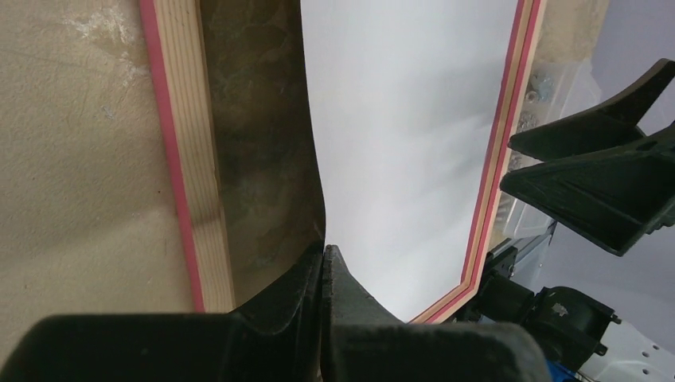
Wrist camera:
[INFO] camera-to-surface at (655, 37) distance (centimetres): 50.0
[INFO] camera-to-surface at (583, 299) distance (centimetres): 40.5
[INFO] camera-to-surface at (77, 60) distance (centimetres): 12.1
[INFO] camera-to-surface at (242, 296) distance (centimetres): 20.8
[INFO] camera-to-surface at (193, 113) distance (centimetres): 14.5
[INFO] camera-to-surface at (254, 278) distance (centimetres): 21.0
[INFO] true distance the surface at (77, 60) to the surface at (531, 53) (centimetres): 36.3
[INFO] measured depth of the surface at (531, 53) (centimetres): 33.3
